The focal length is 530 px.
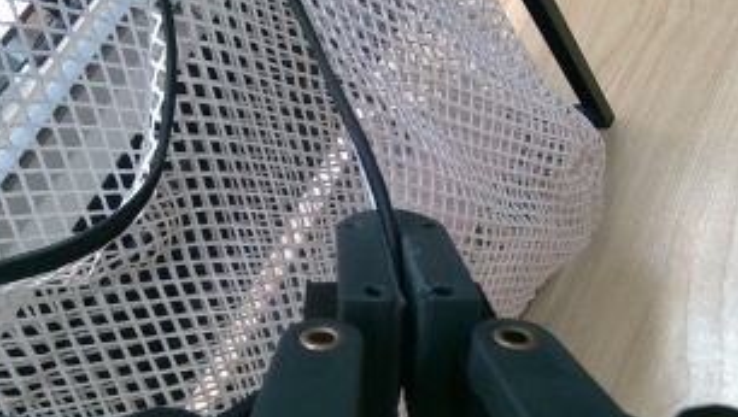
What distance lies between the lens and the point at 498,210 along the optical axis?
0.22 meters

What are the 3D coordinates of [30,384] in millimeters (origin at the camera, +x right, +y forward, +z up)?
(-87, 126, -45)

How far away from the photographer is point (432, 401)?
0.271 ft

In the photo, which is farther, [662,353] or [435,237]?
[662,353]

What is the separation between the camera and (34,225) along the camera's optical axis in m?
0.14

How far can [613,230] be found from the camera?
0.30 meters

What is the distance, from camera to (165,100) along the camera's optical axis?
15.0 cm

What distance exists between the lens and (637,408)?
0.25m

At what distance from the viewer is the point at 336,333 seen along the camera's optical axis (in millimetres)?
74

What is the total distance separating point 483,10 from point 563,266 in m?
0.16

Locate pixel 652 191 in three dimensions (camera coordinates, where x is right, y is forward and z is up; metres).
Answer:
(0.155, 0.300, 0.009)

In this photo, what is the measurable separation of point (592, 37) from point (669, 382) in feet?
0.80

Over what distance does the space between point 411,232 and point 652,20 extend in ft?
1.10

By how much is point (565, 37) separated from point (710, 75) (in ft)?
0.31

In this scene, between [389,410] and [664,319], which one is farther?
[664,319]

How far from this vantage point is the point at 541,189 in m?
0.24

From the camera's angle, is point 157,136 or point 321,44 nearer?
point 157,136

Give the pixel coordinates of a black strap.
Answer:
(329, 73)
